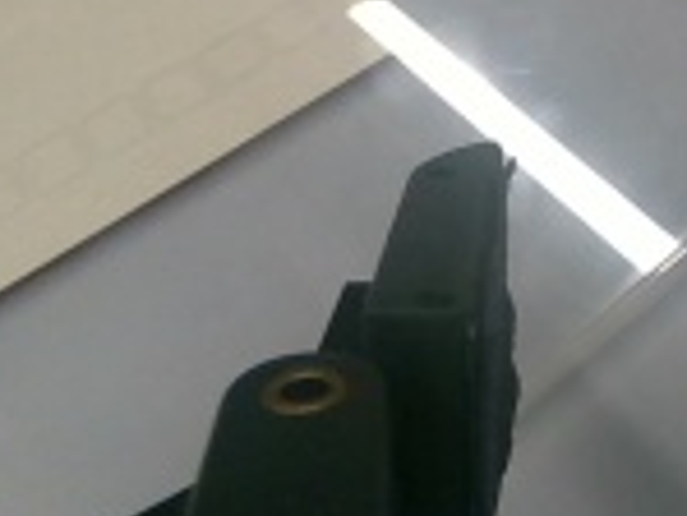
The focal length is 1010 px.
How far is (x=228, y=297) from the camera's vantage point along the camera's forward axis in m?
0.150

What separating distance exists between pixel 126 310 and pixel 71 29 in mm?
54

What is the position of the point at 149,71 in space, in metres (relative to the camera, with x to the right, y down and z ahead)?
(-0.030, -0.031, 0.170)

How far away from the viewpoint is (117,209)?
0.159 metres

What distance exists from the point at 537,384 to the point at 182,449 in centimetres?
4.7

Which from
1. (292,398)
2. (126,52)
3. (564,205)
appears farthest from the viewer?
(126,52)

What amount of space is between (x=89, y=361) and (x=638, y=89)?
0.297ft

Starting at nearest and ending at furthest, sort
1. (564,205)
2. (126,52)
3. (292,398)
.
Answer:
(292,398), (564,205), (126,52)

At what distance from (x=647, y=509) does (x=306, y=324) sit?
0.053 metres

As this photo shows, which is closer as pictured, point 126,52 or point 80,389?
point 80,389

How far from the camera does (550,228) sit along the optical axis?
0.146m

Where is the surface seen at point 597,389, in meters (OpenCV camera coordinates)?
(0.034, 0.018, 0.134)

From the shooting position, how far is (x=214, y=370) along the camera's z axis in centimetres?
14.5

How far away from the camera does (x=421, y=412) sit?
0.071 metres

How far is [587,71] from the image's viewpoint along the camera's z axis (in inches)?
6.19

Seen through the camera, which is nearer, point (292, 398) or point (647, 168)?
point (292, 398)

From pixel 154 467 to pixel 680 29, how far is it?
0.104m

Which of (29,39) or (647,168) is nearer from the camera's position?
(647,168)

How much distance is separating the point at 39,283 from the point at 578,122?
0.271 feet

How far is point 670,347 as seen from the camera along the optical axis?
5.31 inches

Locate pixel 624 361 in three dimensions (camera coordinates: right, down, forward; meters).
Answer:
(0.039, 0.014, 0.135)

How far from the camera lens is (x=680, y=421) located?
13.0cm

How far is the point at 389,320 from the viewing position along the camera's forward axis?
71 mm
